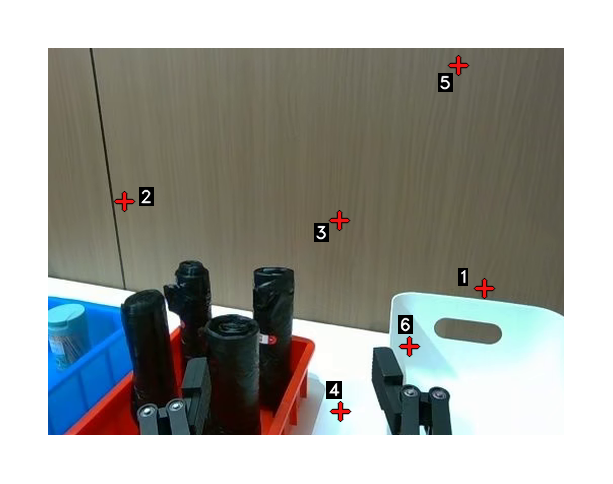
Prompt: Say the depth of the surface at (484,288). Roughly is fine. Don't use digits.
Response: fifty-seven centimetres

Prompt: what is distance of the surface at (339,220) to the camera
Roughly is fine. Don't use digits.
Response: fifty-nine centimetres

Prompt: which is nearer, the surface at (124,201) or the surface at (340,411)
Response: the surface at (340,411)

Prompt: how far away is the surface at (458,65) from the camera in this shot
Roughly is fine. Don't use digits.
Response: forty-nine centimetres

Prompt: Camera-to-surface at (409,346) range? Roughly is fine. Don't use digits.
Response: fifty-two centimetres

